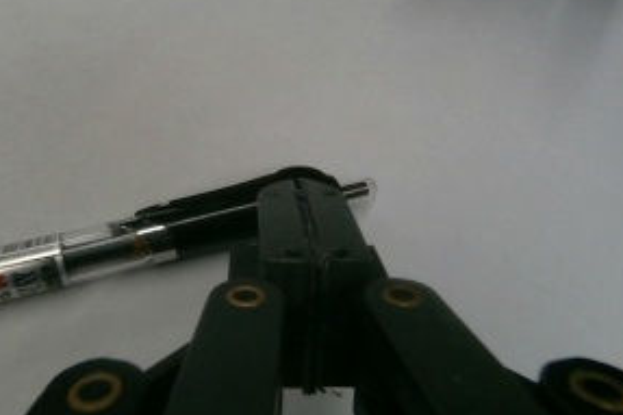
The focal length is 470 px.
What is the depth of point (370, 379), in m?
0.07
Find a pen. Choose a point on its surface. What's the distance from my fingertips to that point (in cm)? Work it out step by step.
Where the fingertips would meet: at (288, 224), depth ≈ 11.4 cm
Pen: at (198, 224), depth ≈ 11.0 cm
Forward = object depth − fingertip depth = 11.0 − 11.4 = -0.4 cm
Right of the fingertips ≈ -2.1 cm
Down from the fingertips ≈ 0.0 cm
Straight-line distance = √(forward² + right² + down²) = √((-0.4)² + (-2.1)² + 0.0²) = 2.1 cm
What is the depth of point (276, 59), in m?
0.15
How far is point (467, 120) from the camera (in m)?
0.15
